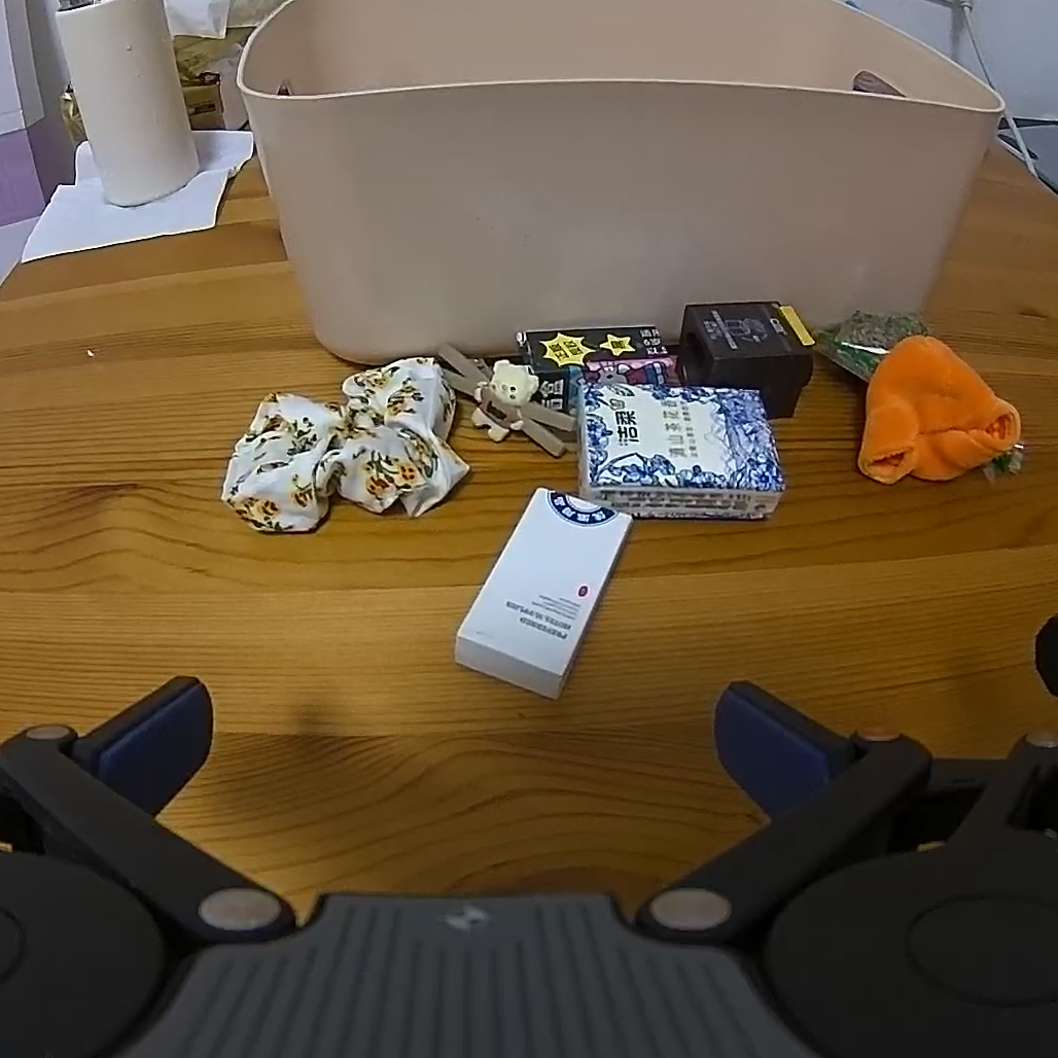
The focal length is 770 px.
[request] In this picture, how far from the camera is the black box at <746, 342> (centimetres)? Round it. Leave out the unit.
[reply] 26
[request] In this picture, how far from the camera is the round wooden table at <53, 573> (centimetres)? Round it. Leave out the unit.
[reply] 24
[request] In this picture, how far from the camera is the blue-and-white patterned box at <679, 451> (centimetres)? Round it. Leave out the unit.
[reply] 23
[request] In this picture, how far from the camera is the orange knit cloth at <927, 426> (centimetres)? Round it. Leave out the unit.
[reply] 24
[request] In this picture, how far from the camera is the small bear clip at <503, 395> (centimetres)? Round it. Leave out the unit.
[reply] 26
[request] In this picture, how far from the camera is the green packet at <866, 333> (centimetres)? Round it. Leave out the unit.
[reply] 27
